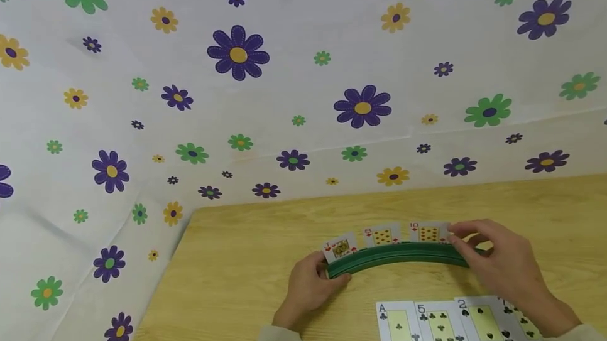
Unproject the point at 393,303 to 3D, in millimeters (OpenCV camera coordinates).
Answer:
(154, 253, 538)

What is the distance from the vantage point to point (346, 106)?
0.553 metres

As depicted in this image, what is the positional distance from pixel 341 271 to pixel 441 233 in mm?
195

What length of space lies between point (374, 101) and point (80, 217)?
569mm

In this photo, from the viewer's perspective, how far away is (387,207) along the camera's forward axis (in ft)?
2.282

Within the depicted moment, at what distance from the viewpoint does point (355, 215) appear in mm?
698

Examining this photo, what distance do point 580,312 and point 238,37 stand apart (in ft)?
2.142

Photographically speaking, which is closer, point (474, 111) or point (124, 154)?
point (474, 111)

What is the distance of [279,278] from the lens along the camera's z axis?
622 millimetres

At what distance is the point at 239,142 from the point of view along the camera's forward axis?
641mm

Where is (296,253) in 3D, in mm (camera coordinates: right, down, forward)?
(-16, 199, 667)

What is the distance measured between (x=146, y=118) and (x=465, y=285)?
0.707 meters

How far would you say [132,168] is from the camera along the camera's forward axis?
681mm

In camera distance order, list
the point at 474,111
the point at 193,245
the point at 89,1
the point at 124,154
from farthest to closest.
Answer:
the point at 193,245 → the point at 124,154 → the point at 474,111 → the point at 89,1

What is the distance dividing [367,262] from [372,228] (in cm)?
9.3

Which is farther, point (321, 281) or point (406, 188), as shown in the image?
point (406, 188)

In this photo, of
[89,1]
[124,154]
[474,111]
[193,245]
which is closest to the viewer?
[89,1]

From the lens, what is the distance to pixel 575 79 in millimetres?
488

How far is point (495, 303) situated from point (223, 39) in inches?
24.54

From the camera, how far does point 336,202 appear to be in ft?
2.413

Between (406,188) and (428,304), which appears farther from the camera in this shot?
(406,188)

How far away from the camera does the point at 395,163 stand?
2.158 ft

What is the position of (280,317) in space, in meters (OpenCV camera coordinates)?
(-0.038, 0.263, 0.500)
